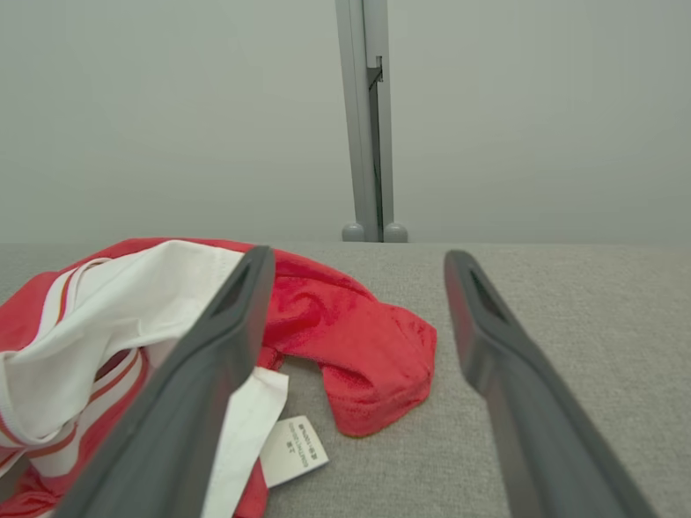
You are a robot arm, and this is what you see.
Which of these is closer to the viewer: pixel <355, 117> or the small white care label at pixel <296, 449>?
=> the small white care label at pixel <296, 449>
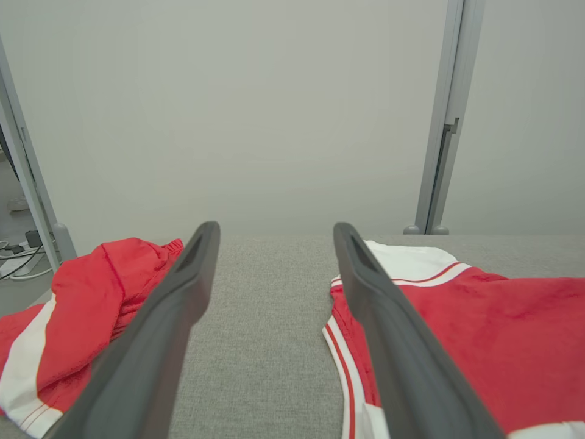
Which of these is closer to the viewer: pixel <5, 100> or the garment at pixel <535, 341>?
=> the garment at pixel <535, 341>
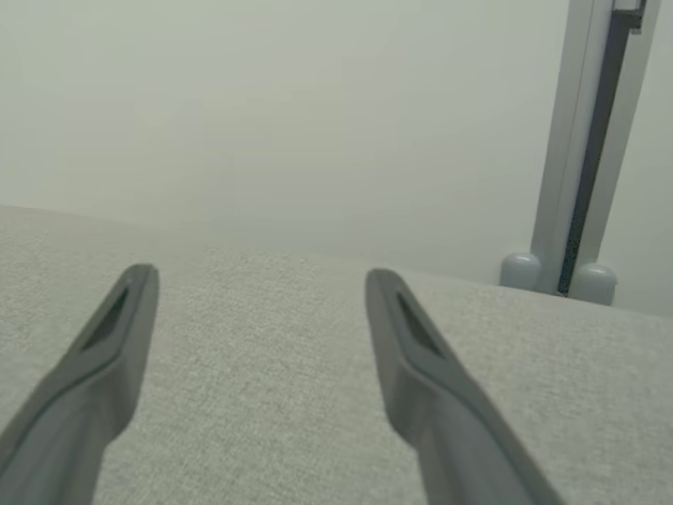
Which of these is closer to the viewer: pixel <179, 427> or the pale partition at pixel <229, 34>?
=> pixel <179, 427>
